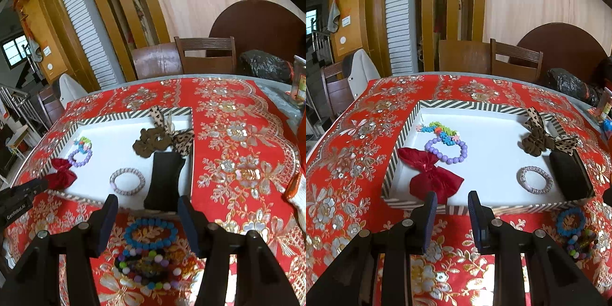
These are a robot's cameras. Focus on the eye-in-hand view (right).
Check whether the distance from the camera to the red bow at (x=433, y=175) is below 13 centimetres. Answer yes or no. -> No.
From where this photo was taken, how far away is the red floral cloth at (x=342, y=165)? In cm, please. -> 21.3 centimetres.
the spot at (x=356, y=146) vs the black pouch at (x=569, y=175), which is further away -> The spot at (x=356, y=146).
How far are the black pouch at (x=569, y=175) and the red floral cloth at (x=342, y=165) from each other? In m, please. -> 0.410 metres.
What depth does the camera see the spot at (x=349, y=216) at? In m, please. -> 0.153 metres.
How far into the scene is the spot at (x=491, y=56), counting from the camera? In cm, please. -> 76.1 centimetres.
